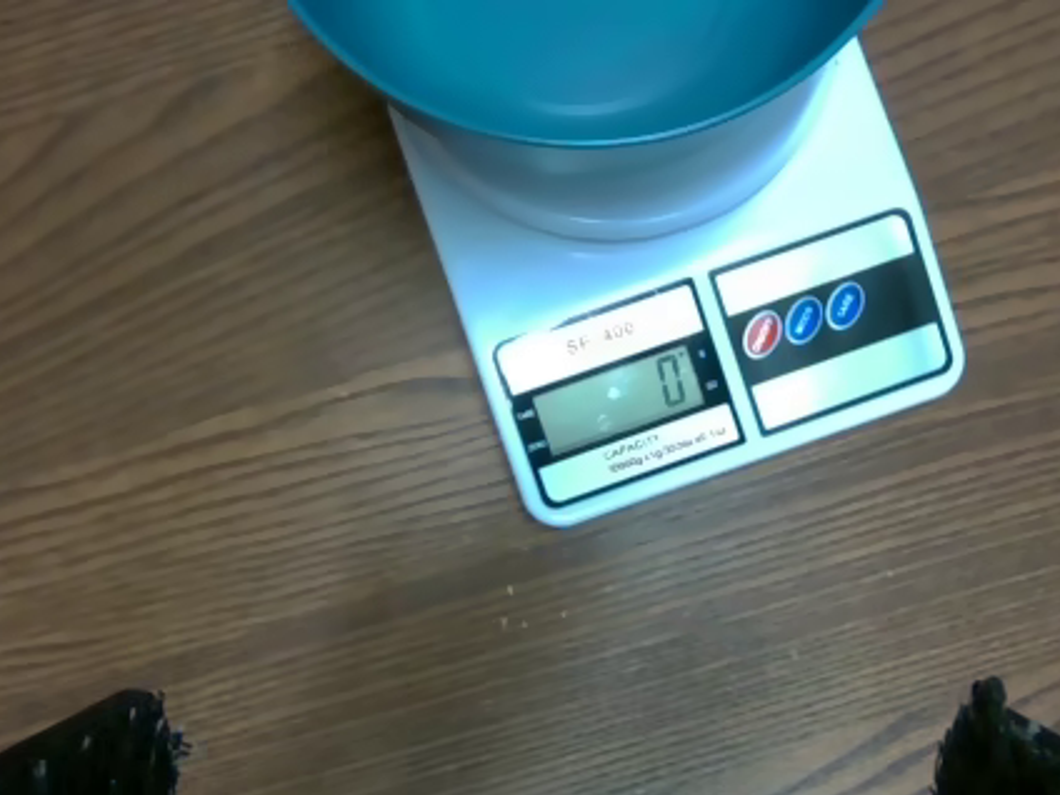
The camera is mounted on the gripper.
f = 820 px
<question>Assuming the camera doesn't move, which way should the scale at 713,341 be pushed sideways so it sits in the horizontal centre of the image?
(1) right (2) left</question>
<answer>2</answer>
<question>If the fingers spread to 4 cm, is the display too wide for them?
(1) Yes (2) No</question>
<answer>2</answer>
